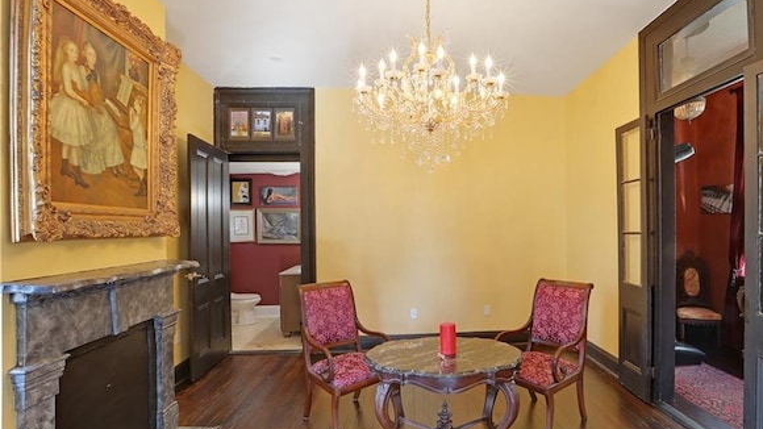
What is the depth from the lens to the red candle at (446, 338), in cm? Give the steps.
Edge pixels: (447, 322), (447, 358)
Physical size across the view ≈ 22.2 cm
Size in pixels = 358 − 322 = 36 px
Focal length ≈ 400 px
Distance = focal length × physical size / size in pixels = 400 × 22.2 / 36 = 246.7 cm
